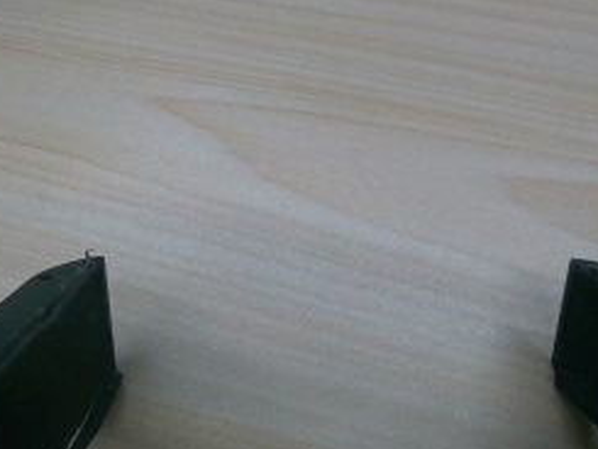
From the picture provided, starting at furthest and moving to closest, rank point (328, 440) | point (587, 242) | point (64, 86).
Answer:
point (64, 86), point (587, 242), point (328, 440)

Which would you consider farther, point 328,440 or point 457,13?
point 457,13

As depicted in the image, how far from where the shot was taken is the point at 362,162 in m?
0.125

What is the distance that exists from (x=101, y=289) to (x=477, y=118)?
0.098m

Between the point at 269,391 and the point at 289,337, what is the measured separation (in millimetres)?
11

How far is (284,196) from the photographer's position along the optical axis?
0.120 m

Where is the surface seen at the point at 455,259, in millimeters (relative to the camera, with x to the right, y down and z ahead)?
(33, 8, 112)

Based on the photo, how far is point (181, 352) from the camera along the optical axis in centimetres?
10.1

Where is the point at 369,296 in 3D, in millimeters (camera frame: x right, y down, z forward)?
(14, 15, 107)

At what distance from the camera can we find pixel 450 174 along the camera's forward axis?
0.123m

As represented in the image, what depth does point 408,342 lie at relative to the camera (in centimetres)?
10.2

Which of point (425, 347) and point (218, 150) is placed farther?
point (218, 150)

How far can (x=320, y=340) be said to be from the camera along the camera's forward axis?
0.102 m

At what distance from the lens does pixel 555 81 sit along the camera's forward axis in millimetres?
139

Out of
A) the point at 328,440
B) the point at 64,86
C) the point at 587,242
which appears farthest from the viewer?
the point at 64,86

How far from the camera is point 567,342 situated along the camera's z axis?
3.31 inches

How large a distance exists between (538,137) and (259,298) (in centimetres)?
7.8

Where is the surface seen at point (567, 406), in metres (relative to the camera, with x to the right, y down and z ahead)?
(0.049, 0.033, 0.096)

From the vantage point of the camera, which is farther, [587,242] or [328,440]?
[587,242]

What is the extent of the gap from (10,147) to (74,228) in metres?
0.030

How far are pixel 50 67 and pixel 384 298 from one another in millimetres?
106

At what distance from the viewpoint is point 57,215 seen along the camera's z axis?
0.116 metres

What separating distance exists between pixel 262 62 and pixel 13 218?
0.238ft
